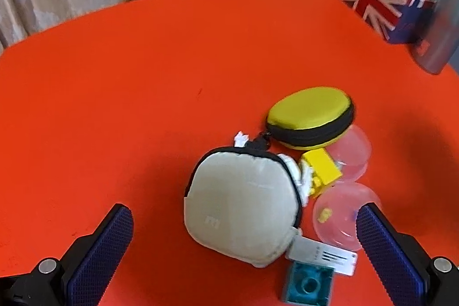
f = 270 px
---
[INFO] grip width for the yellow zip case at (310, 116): 80 mm.
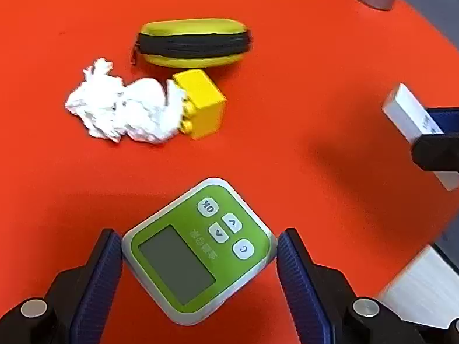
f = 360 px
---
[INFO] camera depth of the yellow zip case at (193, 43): 213 mm.
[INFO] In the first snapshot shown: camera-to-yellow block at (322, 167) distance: 209 mm.
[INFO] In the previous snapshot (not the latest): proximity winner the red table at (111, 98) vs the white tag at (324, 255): The white tag.
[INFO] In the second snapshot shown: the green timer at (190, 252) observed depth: 120 mm.
